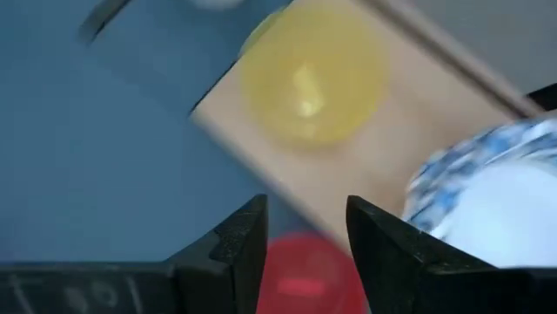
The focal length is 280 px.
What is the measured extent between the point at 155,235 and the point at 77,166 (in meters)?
0.141

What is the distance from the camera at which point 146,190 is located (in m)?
0.347

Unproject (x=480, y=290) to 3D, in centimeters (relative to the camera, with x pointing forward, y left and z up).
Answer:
(4.3, -3.1, -2.0)

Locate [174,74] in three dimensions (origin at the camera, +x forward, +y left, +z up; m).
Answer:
(0.374, 0.139, 0.111)

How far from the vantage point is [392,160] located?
27.9 cm

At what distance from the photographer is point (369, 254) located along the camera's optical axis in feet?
0.273

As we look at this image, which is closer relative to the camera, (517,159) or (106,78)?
(517,159)

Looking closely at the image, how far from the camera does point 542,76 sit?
0.306 meters

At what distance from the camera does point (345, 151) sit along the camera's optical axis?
0.286m

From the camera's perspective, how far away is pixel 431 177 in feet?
0.711

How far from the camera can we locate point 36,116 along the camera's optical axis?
363 millimetres

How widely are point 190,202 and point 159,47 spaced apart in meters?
0.218

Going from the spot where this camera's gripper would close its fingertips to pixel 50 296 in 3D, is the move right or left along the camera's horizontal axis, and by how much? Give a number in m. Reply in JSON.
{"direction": "left", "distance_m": 0.040}

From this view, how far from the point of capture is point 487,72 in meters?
0.315

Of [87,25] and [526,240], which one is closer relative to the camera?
[526,240]

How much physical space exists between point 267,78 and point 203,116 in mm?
83

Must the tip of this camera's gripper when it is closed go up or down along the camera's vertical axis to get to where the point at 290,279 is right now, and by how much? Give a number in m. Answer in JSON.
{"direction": "down", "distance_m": 0.112}

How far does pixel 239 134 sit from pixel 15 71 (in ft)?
1.053

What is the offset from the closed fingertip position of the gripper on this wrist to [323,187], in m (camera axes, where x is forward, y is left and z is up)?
(0.172, -0.034, -0.011)

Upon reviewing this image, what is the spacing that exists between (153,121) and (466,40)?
396 mm

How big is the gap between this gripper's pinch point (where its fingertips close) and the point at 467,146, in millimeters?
173

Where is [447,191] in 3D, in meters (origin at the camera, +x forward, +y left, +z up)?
(0.208, -0.126, -0.025)

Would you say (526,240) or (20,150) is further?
(20,150)

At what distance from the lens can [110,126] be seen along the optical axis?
36.9 centimetres

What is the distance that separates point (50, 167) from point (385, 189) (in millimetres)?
406
